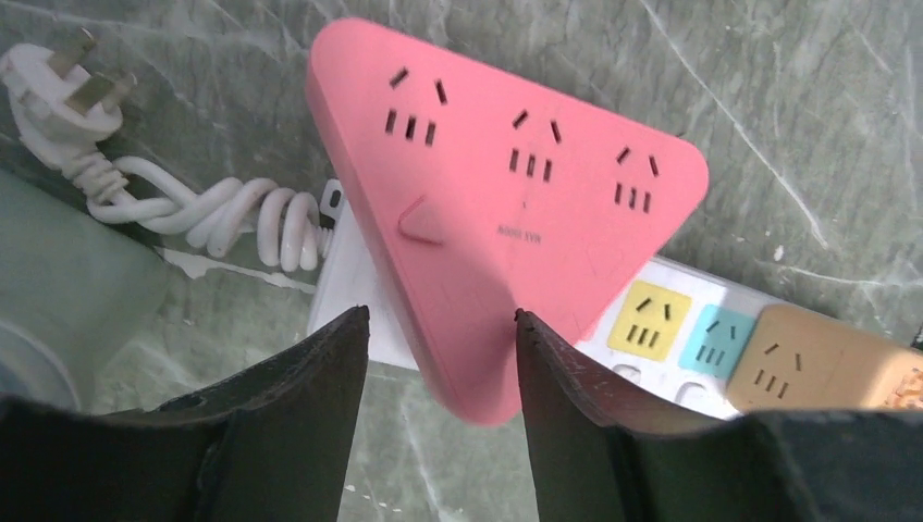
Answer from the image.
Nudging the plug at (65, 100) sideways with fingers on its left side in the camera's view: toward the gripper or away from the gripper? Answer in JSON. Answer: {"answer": "toward the gripper"}
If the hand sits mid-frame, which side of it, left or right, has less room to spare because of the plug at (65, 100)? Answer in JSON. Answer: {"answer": "left"}
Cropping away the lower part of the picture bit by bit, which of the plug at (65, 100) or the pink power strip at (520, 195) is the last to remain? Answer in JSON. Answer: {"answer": "the plug"}
